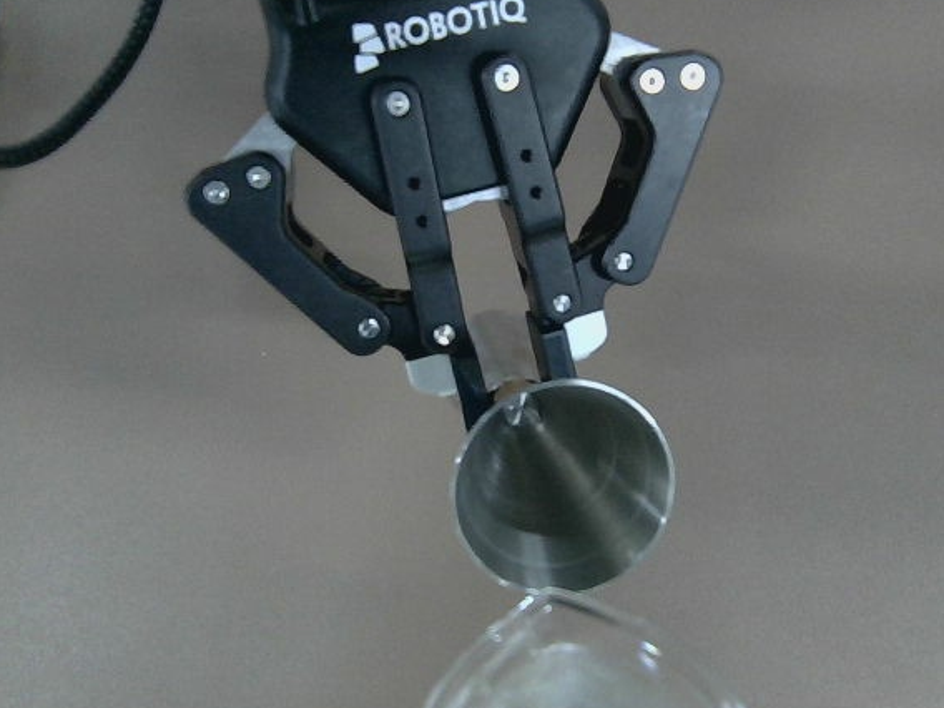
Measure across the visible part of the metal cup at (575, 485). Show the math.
Real size ≈ 4.8 cm
Opposite edges: (454, 485), (673, 485)
Size in pixels = 673 - 454 = 219 px
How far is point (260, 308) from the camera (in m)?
0.375
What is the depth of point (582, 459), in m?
0.196
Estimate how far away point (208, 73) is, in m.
0.390
